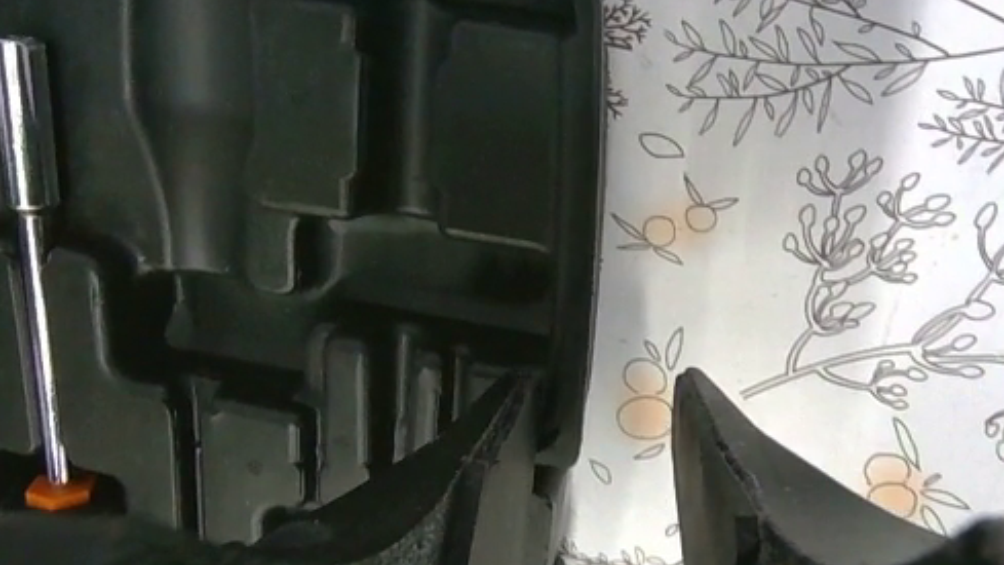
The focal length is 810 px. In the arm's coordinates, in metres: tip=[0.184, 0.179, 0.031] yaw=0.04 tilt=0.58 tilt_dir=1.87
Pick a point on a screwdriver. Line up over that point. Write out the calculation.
Screwdriver: pixel (17, 58)
Spot straight below the gripper: (626, 335)
Gap right in the picture ≈ -0.116 m
Gap up in the picture ≈ 0.060 m
Picture right, in the arm's axes = (cos(yaw), sin(yaw)) = (cos(0.04), sin(0.04)) = (0.999, 0.040)
Picture up, in the arm's axes = (-sin(yaw), cos(yaw)) = (-0.040, 0.999)
Move = gap right × picture right + gap up × picture up = -0.116 × (0.999, 0.040) + 0.060 × (-0.040, 0.999) = (-0.118, 0.055) m
Target = tip + move = (0.184, 0.179) + (-0.118, 0.055) = (0.066, 0.234) m
Length of the move = √((-0.118)² + 0.055²) = 0.130 m
Lined up before the move (within 0.02 m)? 0.130 ≥ 0.02, so no
